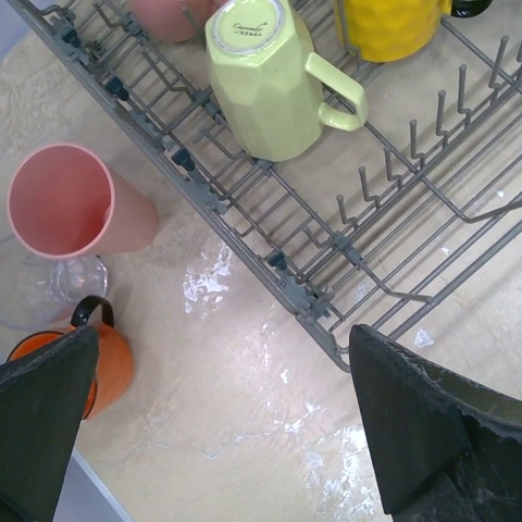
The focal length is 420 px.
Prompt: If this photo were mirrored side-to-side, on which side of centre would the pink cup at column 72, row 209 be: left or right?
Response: right

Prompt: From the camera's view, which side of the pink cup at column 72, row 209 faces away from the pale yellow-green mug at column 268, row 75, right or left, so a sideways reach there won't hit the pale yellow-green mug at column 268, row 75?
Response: left

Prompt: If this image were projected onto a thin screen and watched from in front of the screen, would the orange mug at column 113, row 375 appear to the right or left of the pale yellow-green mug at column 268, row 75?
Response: left

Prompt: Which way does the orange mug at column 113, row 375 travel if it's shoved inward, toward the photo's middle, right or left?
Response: right

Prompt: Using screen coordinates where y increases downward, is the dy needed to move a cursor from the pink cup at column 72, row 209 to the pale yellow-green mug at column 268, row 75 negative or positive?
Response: negative

